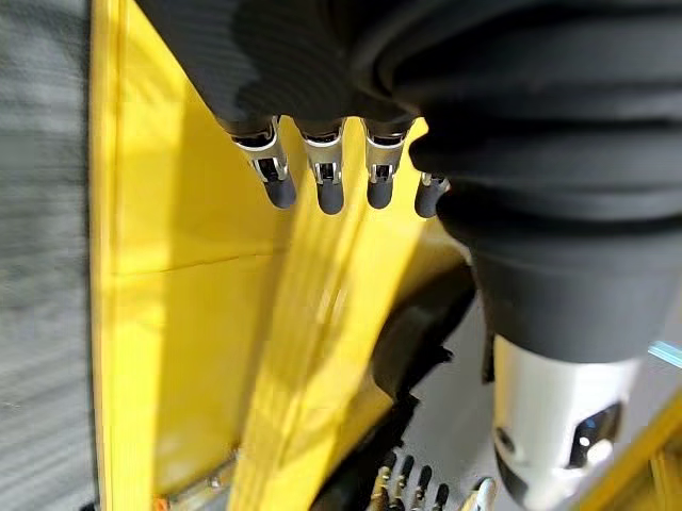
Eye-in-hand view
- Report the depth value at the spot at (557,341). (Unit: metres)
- approx. 0.064 metres
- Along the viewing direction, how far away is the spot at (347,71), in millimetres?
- approx. 68 millimetres
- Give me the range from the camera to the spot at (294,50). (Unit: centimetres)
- approx. 6.8 centimetres
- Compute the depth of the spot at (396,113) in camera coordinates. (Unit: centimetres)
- approx. 8.9 centimetres
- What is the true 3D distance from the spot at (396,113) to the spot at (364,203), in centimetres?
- approx. 12.8 centimetres
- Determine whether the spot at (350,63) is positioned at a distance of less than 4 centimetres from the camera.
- no
